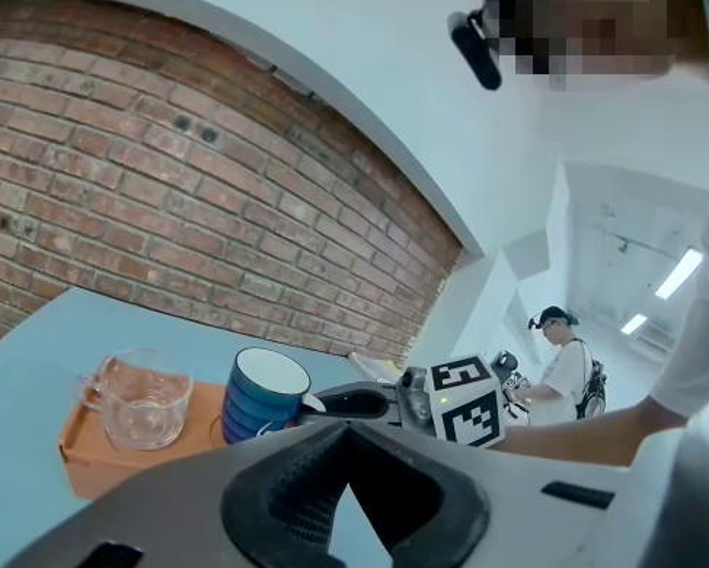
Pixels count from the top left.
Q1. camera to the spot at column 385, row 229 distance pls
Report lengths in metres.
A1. Around 0.751 metres.

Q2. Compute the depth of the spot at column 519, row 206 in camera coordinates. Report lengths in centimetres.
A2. It's about 89.0 centimetres away.

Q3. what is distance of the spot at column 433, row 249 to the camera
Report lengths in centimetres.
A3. The spot at column 433, row 249 sits about 91.8 centimetres away.

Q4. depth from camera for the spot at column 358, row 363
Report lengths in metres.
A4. Roughly 0.752 metres from the viewpoint.

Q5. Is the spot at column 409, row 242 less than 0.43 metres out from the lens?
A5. No.

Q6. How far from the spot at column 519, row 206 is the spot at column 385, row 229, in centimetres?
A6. Somewhere around 69.5 centimetres.

